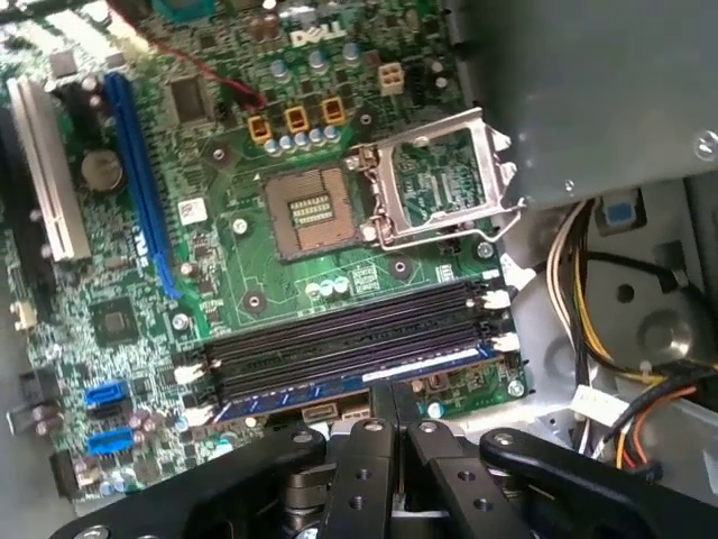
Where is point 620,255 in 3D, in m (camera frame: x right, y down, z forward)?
(0.138, -0.010, 0.233)

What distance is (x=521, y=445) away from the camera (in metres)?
0.107

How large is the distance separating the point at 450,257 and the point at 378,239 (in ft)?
0.122

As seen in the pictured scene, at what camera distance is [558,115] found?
0.152 m

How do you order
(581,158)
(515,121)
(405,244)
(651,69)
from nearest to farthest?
1. (651,69)
2. (581,158)
3. (515,121)
4. (405,244)

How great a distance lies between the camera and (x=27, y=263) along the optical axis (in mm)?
220

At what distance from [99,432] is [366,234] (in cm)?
17.0

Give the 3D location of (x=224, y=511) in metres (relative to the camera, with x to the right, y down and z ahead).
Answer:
(-0.027, 0.048, 0.089)

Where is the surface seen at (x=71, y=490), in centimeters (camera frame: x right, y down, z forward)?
(-14.9, 11.1, 22.6)

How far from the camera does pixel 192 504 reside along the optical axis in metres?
0.082

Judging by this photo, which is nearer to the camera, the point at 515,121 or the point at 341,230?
the point at 515,121

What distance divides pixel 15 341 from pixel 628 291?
317 mm

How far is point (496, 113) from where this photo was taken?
20.6 centimetres

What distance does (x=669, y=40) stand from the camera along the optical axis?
9.7 cm

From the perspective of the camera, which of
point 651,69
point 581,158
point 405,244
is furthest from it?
point 405,244

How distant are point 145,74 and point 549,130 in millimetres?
191

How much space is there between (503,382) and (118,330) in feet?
0.650

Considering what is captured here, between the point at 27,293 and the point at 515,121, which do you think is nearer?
the point at 515,121

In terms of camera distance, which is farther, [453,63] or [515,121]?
[453,63]

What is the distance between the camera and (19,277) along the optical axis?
0.730 feet

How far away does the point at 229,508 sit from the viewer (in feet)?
0.296

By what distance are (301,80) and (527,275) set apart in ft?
0.490

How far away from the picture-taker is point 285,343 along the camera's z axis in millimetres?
219
